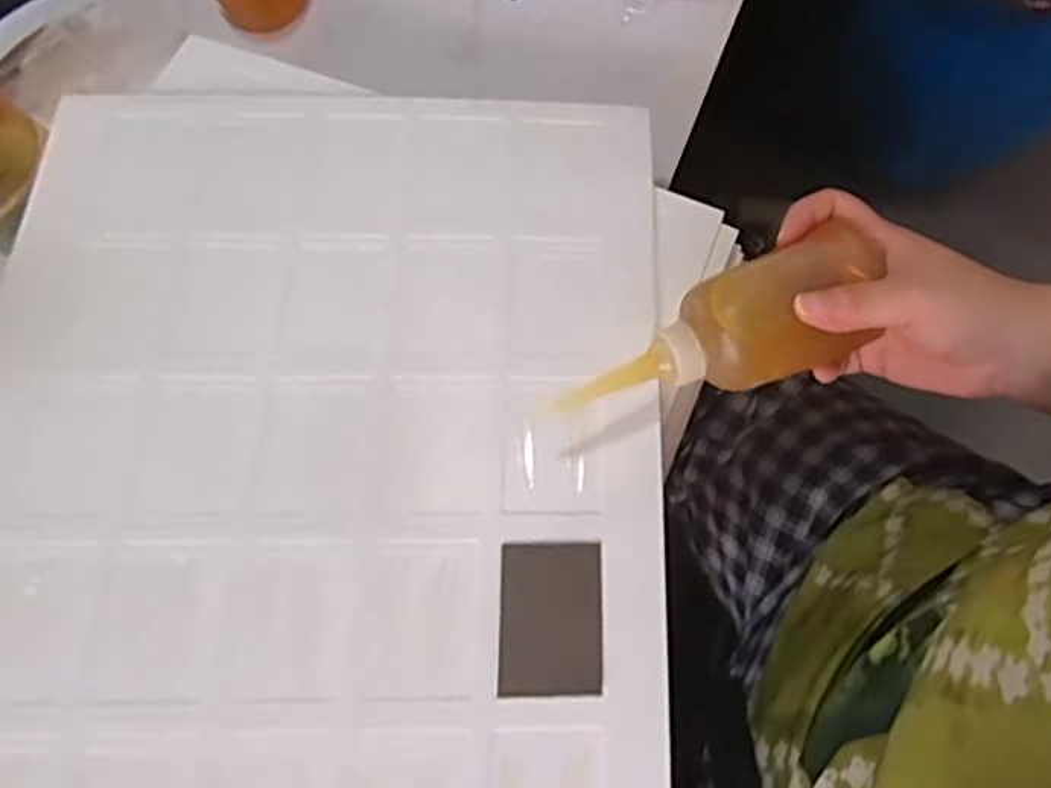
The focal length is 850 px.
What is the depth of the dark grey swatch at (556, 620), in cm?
40.1
